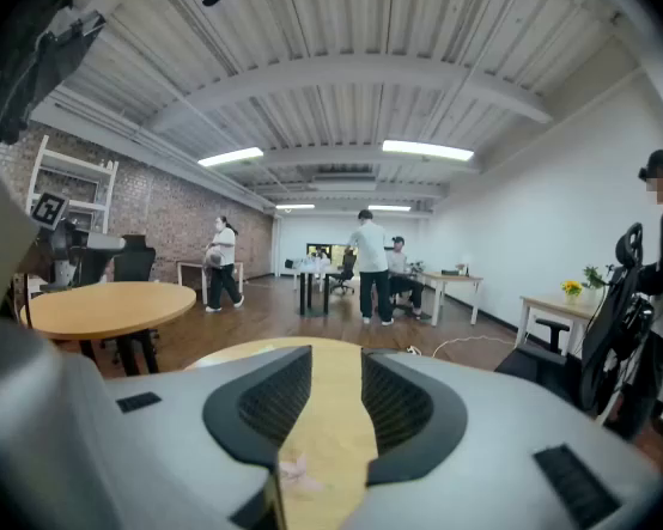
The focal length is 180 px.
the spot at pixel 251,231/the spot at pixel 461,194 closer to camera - the spot at pixel 461,194
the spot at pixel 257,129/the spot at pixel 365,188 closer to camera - the spot at pixel 257,129
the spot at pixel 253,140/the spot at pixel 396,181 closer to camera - the spot at pixel 253,140
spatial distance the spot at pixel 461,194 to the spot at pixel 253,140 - 14.2 ft
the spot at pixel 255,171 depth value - 12.8 ft
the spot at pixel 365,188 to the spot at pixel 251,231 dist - 12.1 ft
